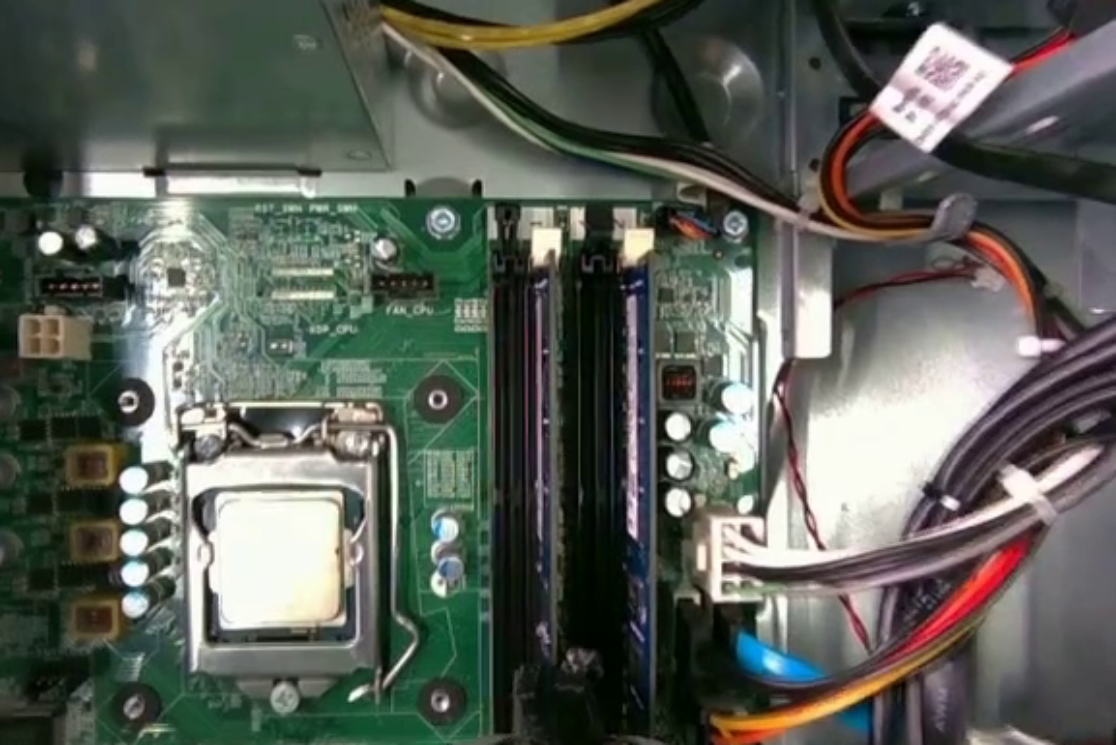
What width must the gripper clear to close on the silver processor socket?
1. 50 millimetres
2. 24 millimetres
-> 1
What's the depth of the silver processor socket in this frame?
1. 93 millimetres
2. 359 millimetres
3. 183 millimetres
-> 3
